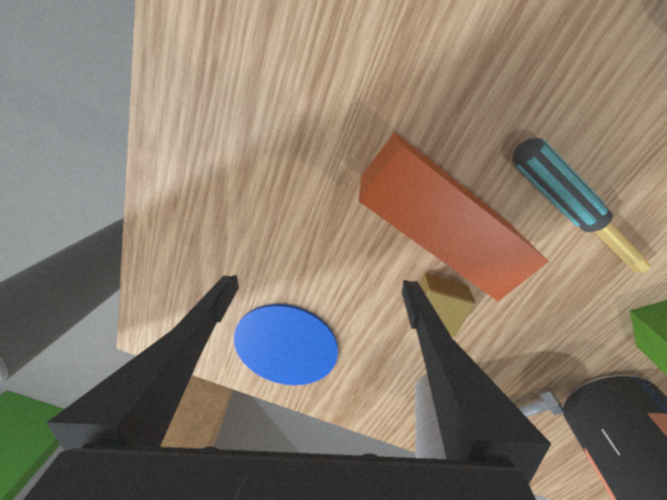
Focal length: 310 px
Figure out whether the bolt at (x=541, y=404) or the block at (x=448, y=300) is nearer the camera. the block
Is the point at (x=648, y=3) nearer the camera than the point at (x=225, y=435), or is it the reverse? the point at (x=648, y=3)
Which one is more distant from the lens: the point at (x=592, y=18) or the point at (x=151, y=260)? the point at (x=151, y=260)
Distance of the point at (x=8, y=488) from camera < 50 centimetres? nope
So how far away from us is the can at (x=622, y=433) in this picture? 22.3 centimetres
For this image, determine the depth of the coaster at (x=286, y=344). 27.8 centimetres
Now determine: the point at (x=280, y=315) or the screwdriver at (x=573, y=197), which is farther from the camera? the point at (x=280, y=315)
